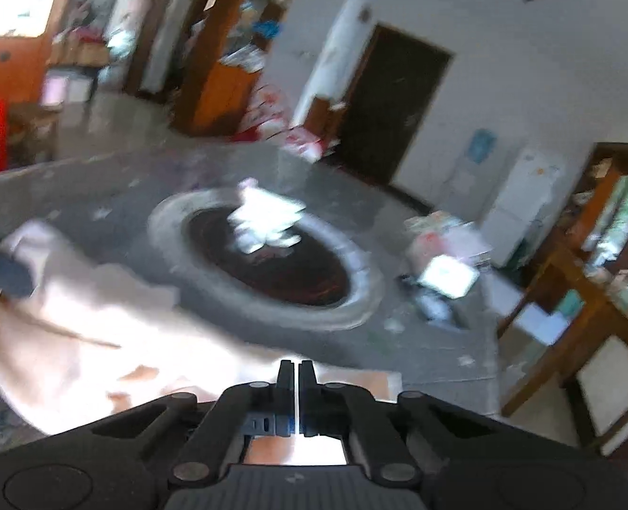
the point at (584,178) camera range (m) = 3.3
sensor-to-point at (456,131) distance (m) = 3.8
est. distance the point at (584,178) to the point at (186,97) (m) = 4.5
